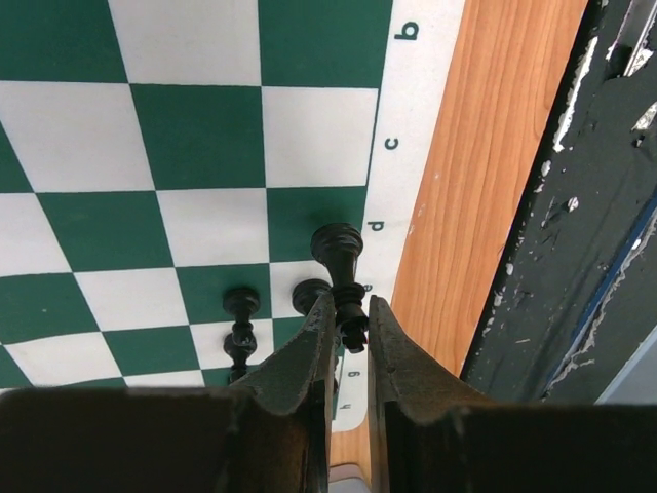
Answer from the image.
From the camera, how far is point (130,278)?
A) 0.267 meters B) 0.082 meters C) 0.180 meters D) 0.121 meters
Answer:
C
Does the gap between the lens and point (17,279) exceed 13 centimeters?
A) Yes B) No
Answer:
A
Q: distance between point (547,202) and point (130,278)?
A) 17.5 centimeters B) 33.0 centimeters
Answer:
A
